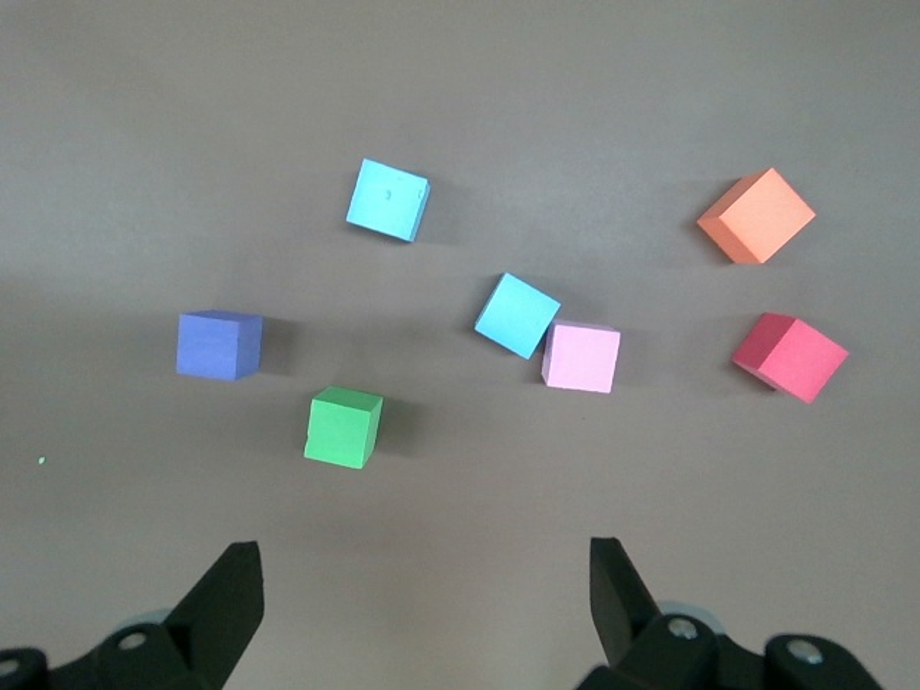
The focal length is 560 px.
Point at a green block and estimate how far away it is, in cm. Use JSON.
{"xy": [342, 424], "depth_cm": 52.8}
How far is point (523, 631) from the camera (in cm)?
63.0
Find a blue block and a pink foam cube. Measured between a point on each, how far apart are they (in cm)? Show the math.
Blue block: pixel (515, 316), depth ~ 52.4 cm
Pink foam cube: pixel (791, 355), depth ~ 51.5 cm
Offset across the image ~ 26.0 cm
Depth offset = 52.4 - 51.5 = 0.9 cm
Distance = sqrt(offset across the image**2 + depth offset**2) = sqrt(26.0**2 + 0.9**2) = 26.0 cm
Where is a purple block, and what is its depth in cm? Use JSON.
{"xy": [219, 341], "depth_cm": 53.4}
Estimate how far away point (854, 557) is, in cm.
59.9
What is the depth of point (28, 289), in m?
0.593
